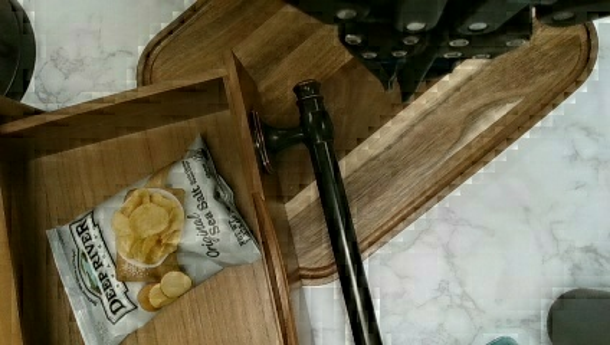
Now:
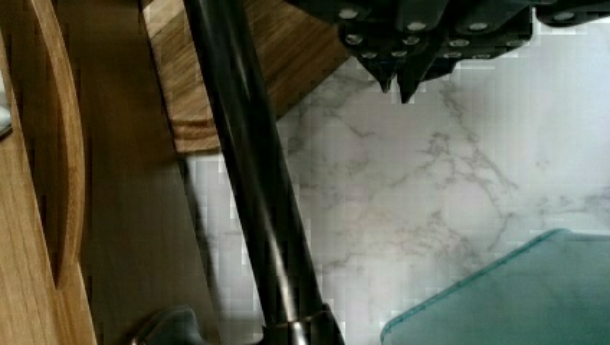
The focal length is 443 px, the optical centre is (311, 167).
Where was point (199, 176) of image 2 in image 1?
[309, 295]
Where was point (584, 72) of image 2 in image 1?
[522, 253]
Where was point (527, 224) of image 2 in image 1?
[489, 335]
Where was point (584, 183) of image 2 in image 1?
[520, 314]
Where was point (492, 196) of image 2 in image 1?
[471, 318]
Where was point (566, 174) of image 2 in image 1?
[510, 308]
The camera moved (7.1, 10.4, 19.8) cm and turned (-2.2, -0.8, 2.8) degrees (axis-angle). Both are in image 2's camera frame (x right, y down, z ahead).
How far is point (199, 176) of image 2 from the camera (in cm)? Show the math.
In image 1: (309, 295)
Lens distortion: small
Without the rotation = (309, 295) rotated by (2.2, 0.8, -2.8) degrees = (321, 277)
Disparity in x = 321 - 199 = 122 px
Pixels from centre = 321 - 311 = 10 px
Depth = (focal length * move right - pixels from centre * move ahead) / disparity = (443 * 7.1 - 10 * 19.8) / 122 = (3145.3 - 198) / 122 = 2947.3 / 122 = 24.2 cm
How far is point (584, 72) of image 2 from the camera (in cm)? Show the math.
In image 1: (522, 253)
Lens distortion: small
Without the rotation = (522, 253) rotated by (2.2, 0.8, -2.8) degrees = (532, 225)
Disparity in y = 225 - 72 = 153 px
Pixels from centre = 225 - 167 = 58 px
Depth = (focal length * move down - pixels from centre * move ahead) / disparity = (443 * 10.4 - 58 * 19.8) / 153 = (4607.2 - 1148.4) / 153 = 3458.8 / 153 = 22.6 cm
